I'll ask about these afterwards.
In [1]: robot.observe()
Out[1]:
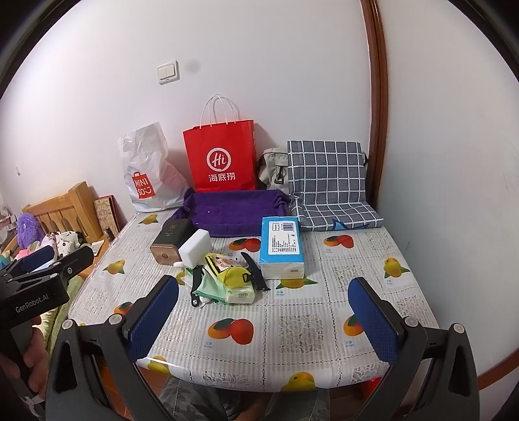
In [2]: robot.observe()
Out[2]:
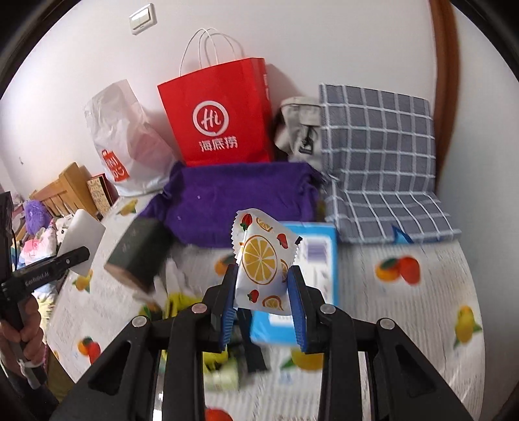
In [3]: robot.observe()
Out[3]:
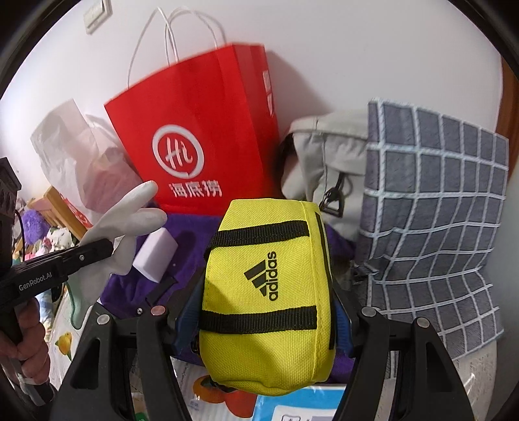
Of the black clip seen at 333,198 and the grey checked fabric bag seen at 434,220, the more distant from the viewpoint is the black clip.
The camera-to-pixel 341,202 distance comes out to 9.5 inches.
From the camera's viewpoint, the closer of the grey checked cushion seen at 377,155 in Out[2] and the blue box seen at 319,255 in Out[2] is the blue box.
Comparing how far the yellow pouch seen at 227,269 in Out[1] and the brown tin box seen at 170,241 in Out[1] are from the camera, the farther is the brown tin box.
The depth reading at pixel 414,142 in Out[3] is 5.3 inches.
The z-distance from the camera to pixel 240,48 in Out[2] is 13.8 inches.
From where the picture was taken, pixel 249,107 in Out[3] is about 7.5 inches away.
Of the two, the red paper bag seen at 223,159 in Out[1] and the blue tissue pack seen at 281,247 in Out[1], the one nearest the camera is the blue tissue pack.
